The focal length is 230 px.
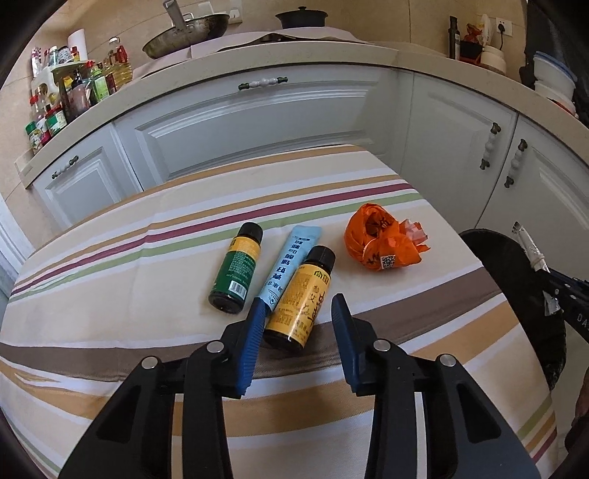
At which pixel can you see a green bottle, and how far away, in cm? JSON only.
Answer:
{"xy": [236, 268], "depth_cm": 14.2}

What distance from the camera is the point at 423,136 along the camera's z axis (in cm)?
53.0

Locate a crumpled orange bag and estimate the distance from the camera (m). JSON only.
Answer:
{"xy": [383, 239], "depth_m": 0.137}

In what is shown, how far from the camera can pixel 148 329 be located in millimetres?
134

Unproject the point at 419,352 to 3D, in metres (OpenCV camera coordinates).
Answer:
(0.074, 0.064, 0.112)

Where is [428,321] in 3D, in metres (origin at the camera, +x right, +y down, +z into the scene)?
(0.086, 0.049, 0.125)

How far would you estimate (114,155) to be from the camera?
40.6 centimetres

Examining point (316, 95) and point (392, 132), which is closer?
point (316, 95)

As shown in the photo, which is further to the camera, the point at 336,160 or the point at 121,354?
the point at 336,160

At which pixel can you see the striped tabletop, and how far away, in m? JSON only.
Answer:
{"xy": [110, 294], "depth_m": 0.155}

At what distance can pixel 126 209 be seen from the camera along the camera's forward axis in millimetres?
251

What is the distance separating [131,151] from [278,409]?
639 millimetres

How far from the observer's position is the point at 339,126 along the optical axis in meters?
0.591

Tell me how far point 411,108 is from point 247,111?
1.565ft

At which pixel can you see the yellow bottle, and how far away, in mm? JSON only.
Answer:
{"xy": [300, 298], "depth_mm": 123}

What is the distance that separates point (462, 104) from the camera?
348 mm

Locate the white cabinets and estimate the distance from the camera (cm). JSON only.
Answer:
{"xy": [257, 121], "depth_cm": 51.4}

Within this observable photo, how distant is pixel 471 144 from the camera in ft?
1.255

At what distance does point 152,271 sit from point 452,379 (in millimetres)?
218

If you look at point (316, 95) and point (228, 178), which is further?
point (316, 95)

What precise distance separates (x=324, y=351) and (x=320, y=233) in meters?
0.096

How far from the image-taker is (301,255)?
0.515ft

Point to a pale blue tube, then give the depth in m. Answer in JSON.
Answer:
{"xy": [290, 265], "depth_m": 0.149}
